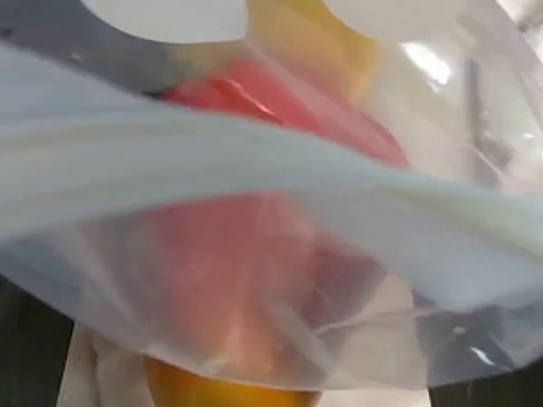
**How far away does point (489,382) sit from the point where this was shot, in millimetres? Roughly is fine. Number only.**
106

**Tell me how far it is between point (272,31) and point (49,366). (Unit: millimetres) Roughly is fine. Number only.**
73

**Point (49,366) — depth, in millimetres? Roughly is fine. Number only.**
131

